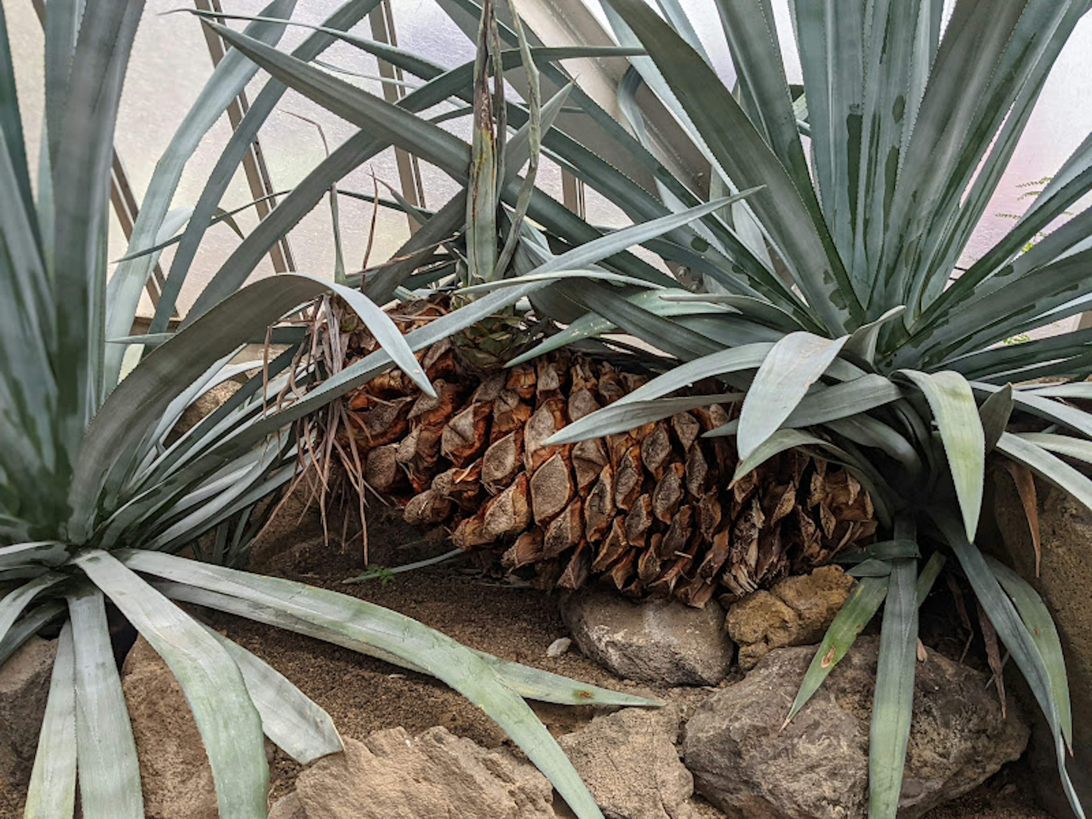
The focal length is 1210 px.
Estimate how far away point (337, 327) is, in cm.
108.6
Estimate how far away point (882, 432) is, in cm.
106.4
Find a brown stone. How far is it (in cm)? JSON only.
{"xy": [787, 613], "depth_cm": 109.7}
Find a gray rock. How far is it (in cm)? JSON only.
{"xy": [651, 637], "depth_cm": 110.5}
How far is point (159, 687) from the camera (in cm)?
103.8
